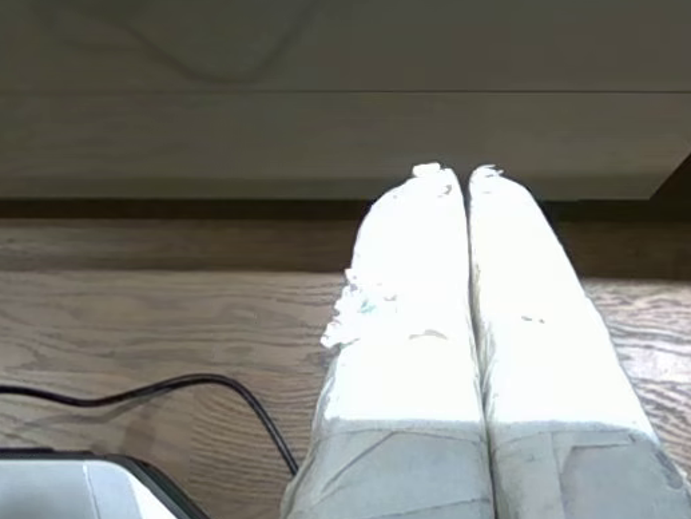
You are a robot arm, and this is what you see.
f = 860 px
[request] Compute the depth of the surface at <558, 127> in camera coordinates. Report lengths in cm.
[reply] From the lens, the surface at <558, 127> is about 64.7 cm away.
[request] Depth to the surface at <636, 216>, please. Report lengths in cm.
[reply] In this image, the depth of the surface at <636, 216> is roughly 91.0 cm.
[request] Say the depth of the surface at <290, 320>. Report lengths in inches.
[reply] The surface at <290, 320> lies at roughly 36.4 in from the camera.
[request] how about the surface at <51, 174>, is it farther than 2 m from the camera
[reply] nope
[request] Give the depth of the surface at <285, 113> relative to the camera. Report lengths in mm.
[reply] The distance from the camera to the surface at <285, 113> is 631 mm.
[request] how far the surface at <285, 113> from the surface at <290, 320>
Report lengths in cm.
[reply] The real-world distance between the surface at <285, 113> and the surface at <290, 320> is approximately 34.0 cm.
